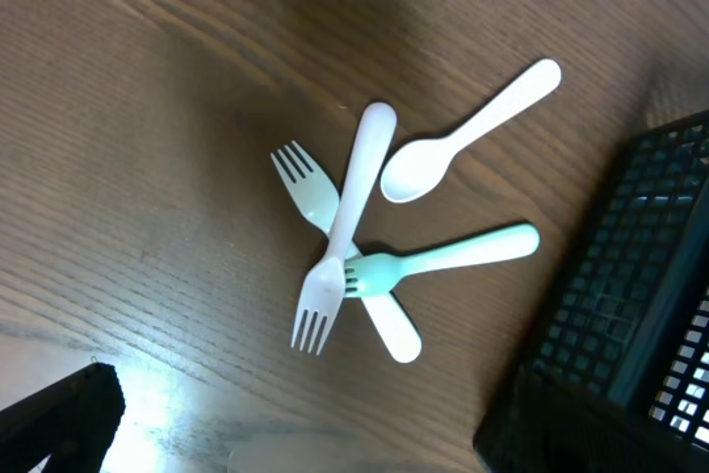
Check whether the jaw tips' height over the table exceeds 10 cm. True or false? true
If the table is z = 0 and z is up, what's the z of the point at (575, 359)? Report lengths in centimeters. 5.1 cm
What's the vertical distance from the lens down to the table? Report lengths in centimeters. 26.2 cm
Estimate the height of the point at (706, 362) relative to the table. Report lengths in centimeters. 3.9 cm
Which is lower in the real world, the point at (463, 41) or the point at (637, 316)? the point at (463, 41)
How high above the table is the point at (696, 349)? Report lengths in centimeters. 3.1 cm
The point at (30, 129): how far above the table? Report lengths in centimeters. 0.0 cm
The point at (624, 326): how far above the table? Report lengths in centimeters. 7.3 cm
